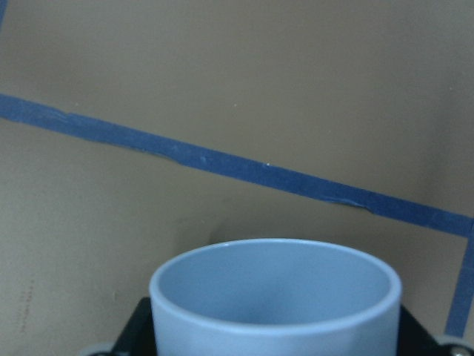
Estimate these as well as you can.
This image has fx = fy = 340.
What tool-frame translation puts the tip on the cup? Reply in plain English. Roughly 3 millimeters to the left, 8 millimeters up and 12 millimeters back.
